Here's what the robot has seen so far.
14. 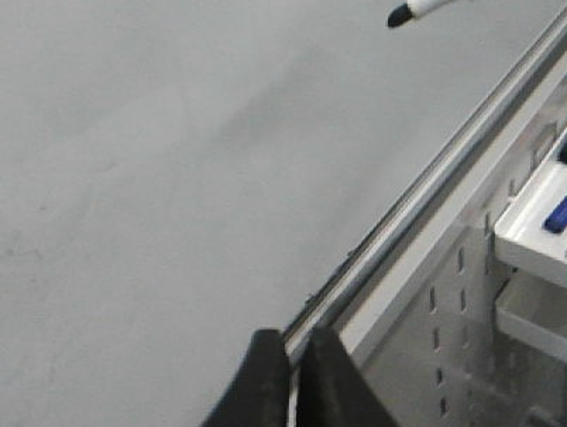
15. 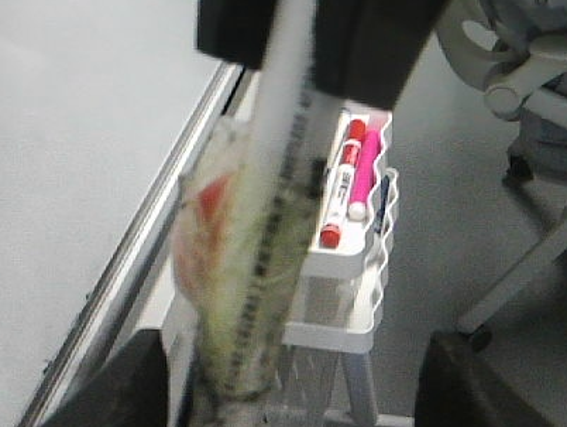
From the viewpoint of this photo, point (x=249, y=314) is 0.116 m away.
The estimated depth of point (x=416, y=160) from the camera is 1.587 m.
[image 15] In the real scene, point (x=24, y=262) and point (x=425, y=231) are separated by 1.251 m, point to point.
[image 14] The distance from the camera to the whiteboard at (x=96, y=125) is 0.189 m.
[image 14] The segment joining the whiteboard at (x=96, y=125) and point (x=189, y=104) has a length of 0.034 m.
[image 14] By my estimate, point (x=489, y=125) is 0.435 m from the camera.
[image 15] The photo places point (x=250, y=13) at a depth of 0.106 m.
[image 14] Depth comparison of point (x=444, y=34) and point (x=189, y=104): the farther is point (x=444, y=34).
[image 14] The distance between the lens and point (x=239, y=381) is 0.094 m.
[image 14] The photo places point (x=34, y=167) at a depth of 0.179 m.
